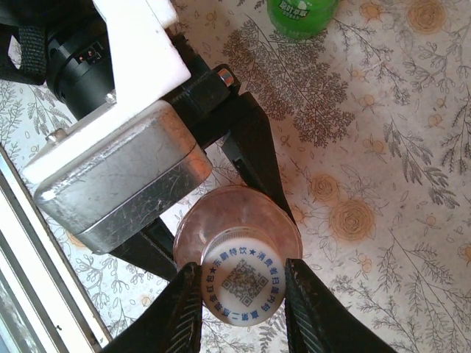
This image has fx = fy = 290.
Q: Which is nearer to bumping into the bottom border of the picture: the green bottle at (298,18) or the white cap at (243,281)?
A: the white cap
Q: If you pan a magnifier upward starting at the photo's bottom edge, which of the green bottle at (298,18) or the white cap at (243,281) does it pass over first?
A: the white cap
